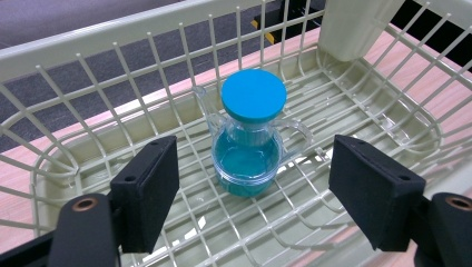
At a 8 cm opening, is the round blue lid at 253,90 narrow enough for the gripper fingers? Reply YES or NO.
Answer: YES
Keeping the round blue lid at 253,90 where it is, which way must the basket at 389,98 be moved to reach it, right or left?
Answer: left
The basket at 389,98 is fixed. To meet it, should the round blue lid at 253,90 go farther from the camera or closer to the camera? Reply with one of those two words.
Answer: farther
